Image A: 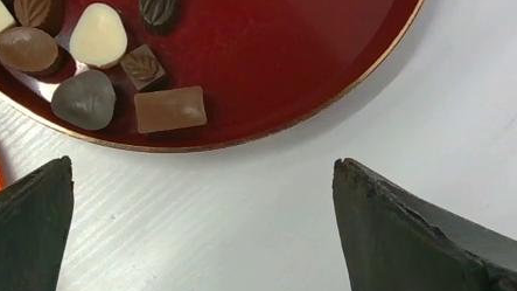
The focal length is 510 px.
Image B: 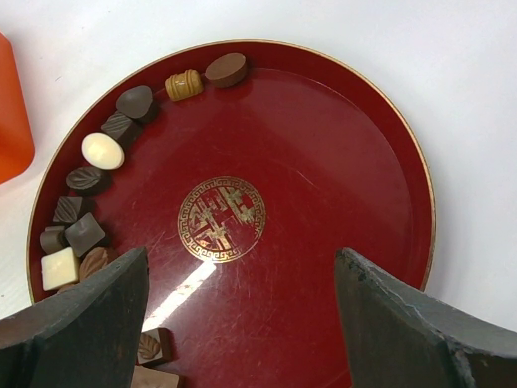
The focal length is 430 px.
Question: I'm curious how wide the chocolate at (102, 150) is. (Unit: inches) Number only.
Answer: 1.1

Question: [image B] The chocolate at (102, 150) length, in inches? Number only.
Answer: 1.6

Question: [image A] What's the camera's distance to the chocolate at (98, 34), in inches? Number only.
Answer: 10.6

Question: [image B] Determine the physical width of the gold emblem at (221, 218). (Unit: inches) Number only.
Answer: 2.7

